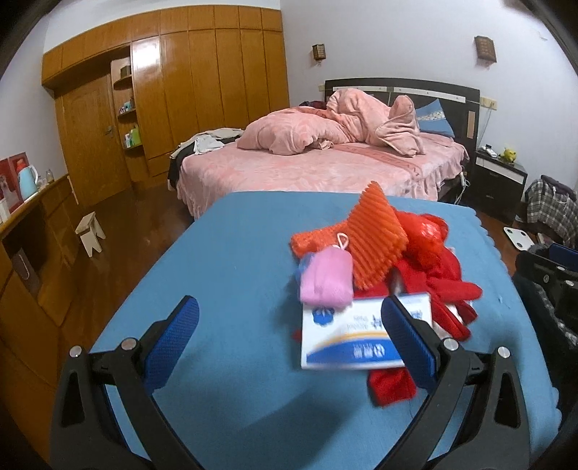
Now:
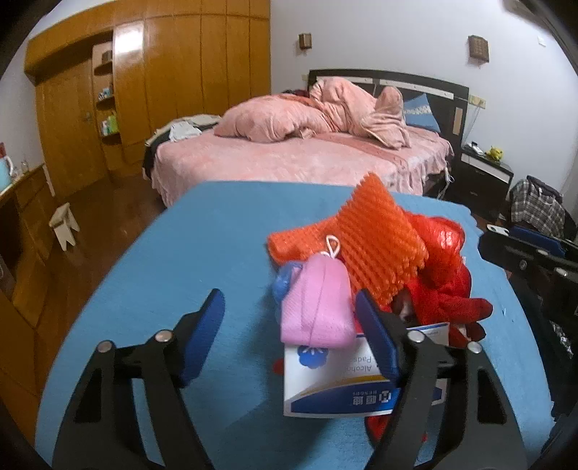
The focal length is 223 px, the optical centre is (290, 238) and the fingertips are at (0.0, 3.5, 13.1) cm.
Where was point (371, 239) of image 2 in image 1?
[369, 232]
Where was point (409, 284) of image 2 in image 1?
[399, 265]
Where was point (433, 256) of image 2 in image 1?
[416, 243]
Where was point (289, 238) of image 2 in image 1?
[308, 237]
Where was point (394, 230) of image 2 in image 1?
[385, 224]
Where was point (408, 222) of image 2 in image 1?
[396, 217]
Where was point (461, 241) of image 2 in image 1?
[443, 232]
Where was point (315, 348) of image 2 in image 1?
[325, 309]
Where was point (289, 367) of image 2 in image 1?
[305, 326]
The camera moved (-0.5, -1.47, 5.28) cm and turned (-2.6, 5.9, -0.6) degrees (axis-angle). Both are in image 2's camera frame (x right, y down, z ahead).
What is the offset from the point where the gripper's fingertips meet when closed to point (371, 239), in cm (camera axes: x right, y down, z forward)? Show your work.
Same point in image 1: (369, 232)
Lens distortion: small
Without the rotation = (369, 232) rotated by (2.6, -5.9, 0.6) degrees = (344, 223)
Shift in x = 344 − 371 = -27 px
Pixels from centre = 344 − 290 = 54 px
Depth = (focal length × move right − pixels from centre × move ahead) / shift = (223 × (-0.5) − 54 × 5.28) / (-27) = (-111.5 − 285.12) / (-27) = -396.62 / (-27) = 14.7 cm
Right of the camera ≈ 5.6 cm
Down from the camera ≈ 0.1 cm
Offset = (right, down, depth) − fingertips = (5.6, 0.1, 14.7) − (0.0, 3.5, 13.1) = (5.6, -3.4, 1.6) cm
Between the fingers? no
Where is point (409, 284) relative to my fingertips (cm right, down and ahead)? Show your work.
Same point in image 1: (399, 265)
Lens distortion: noticeable, but triangulation still works here
Without the rotation = (399, 265) rotated by (2.6, -5.9, 0.6) degrees = (371, 255)
Shift in x = 371 − 409 = -38 px
Pixels from centre = 371 − 290 = 81 px
Depth = (focal length × move right − pixels from centre × move ahead) / shift = (223 × (-0.5) − 81 × 5.28) / (-38) = (-111.5 − 427.68) / (-38) = -539.18 / (-38) = 14.2 cm
Right of the camera ≈ 8.6 cm
Down from the camera ≈ 3.3 cm
Offset = (right, down, depth) − fingertips = (8.6, 3.3, 14.2) − (0.0, 3.5, 13.1) = (8.6, -0.2, 1.1) cm
Between the fingers? no
